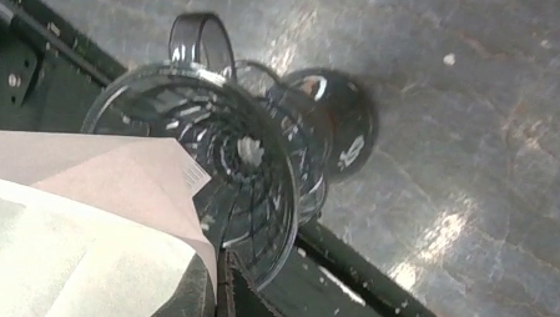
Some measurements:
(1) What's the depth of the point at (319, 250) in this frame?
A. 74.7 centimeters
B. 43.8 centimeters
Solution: B
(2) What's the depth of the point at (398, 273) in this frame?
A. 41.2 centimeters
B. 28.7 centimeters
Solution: A
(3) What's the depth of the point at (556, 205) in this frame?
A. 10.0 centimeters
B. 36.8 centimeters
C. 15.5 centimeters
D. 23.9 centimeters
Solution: B
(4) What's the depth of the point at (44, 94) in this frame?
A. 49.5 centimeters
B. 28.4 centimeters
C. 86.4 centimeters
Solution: A
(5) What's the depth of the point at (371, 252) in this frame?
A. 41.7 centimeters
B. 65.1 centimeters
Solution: A
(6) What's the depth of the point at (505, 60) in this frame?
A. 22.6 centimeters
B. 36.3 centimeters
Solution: B
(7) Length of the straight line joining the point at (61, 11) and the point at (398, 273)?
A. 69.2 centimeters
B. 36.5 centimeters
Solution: B
